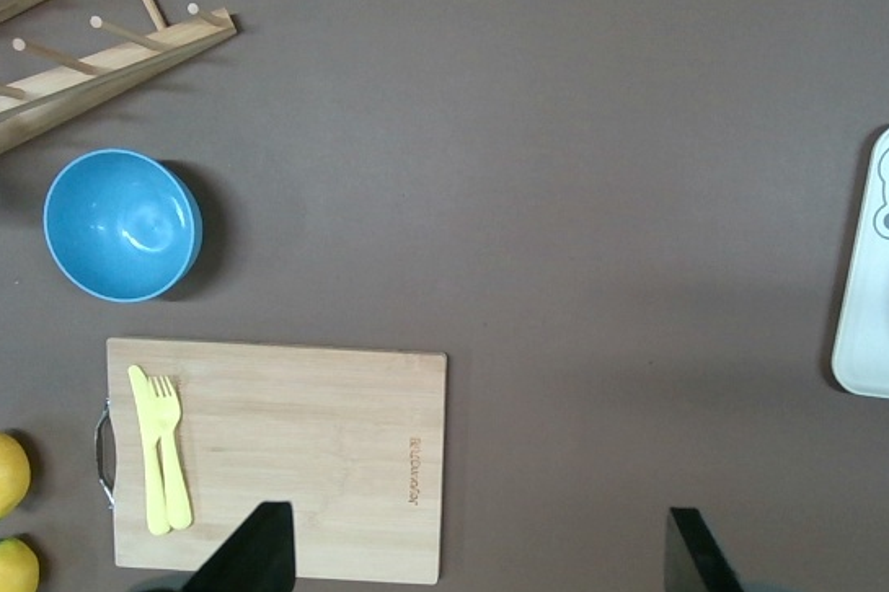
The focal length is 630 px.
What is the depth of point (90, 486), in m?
0.640
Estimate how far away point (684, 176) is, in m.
0.603
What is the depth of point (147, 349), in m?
0.610
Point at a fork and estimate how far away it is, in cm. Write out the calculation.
Position in the image: (165, 398)
Opposite edges: (162, 376), (183, 528)
Span in pixels = sqrt((183 - 162)^2 + (528 - 376)^2) = 153 px
Real span: about 15.5 cm
Depth = focal length * real span / span in pixels = 630 * 15.5 / 153 = 63.8 cm
